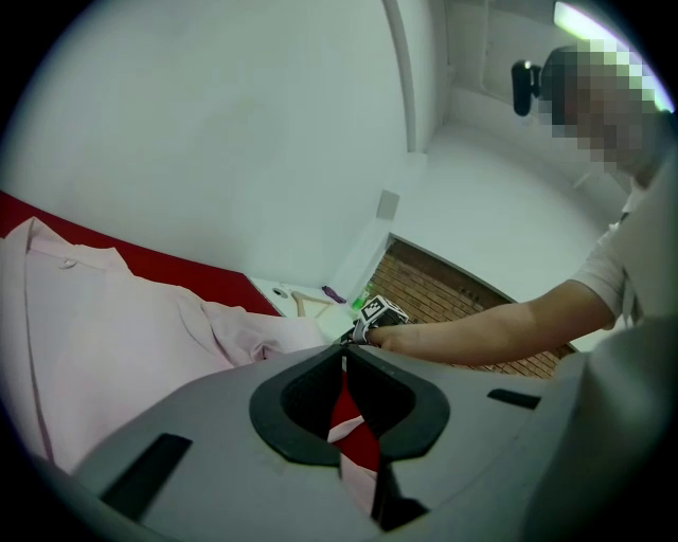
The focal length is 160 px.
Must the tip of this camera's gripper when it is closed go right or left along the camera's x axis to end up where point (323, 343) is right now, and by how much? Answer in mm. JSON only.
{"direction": "left", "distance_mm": 60}

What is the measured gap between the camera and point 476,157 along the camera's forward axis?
1.09 m

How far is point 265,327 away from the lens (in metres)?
0.32

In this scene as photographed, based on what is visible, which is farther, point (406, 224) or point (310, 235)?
point (406, 224)

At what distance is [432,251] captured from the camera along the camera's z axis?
1.12 meters

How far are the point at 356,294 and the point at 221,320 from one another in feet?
3.44

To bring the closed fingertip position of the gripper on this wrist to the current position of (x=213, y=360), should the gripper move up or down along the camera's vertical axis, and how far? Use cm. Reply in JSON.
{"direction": "down", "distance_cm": 7.0}

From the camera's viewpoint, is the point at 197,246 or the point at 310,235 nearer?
the point at 197,246

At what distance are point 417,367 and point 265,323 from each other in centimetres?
34.9

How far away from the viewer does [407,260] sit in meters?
1.31

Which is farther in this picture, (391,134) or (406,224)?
(406,224)

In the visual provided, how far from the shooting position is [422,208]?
119.3cm

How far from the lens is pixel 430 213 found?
116.5 centimetres

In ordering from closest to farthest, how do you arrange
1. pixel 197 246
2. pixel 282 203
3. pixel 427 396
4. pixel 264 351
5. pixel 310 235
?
pixel 427 396 < pixel 264 351 < pixel 197 246 < pixel 282 203 < pixel 310 235

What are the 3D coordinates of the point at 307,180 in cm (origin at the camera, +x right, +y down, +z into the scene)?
(-13.5, -34.2, 57.4)

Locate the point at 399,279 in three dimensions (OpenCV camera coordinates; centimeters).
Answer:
(47.9, 9.9, 130.0)

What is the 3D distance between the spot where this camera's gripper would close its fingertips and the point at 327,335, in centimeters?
41.2

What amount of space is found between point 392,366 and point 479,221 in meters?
1.48

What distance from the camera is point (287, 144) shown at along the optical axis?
428 mm

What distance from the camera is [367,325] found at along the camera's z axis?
323 mm

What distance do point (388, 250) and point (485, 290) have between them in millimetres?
888

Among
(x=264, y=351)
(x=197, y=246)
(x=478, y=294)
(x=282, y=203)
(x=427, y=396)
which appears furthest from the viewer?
(x=478, y=294)

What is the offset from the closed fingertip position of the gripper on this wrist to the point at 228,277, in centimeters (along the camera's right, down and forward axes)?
(-35.2, -2.4, 31.5)

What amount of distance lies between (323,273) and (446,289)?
97.0cm

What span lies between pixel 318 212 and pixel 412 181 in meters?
0.92

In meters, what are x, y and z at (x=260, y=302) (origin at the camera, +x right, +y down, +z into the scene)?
(-0.235, 0.097, 0.425)

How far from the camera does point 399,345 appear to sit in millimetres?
263
